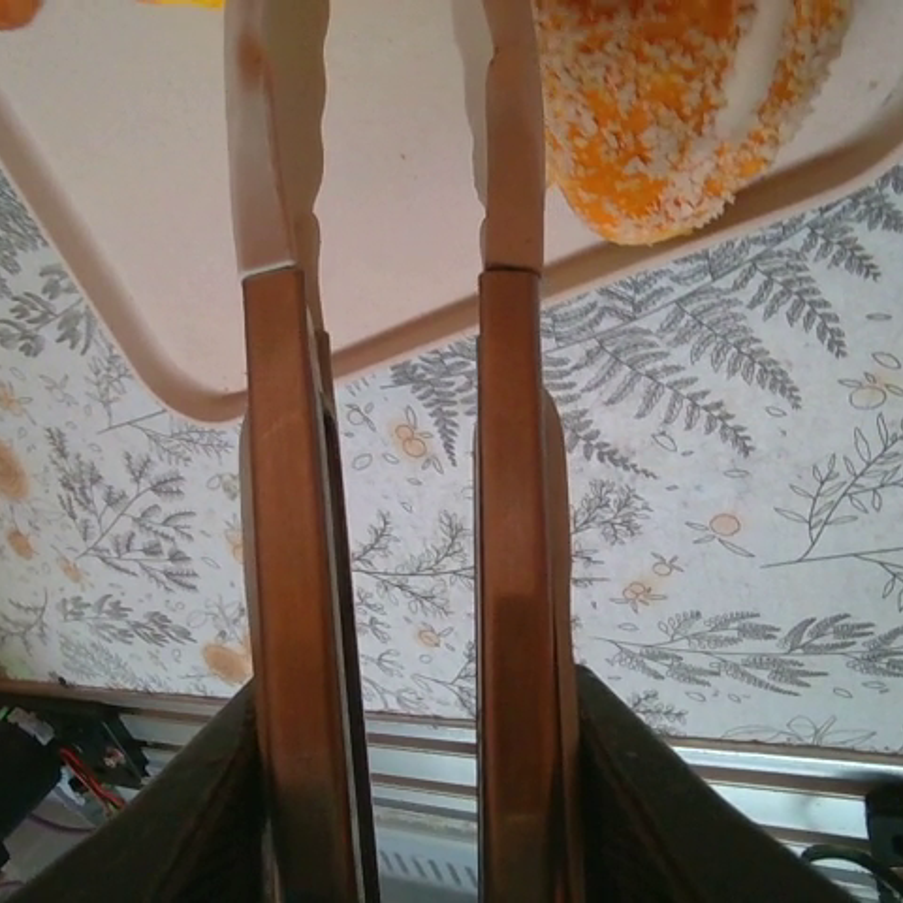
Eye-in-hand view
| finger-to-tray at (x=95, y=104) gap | 23.4 centimetres |
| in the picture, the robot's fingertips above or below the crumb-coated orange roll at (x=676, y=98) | below |
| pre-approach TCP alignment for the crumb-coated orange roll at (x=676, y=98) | right 4.6 centimetres, up 7.1 centimetres |
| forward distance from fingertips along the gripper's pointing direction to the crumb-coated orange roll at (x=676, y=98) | 7.4 centimetres |
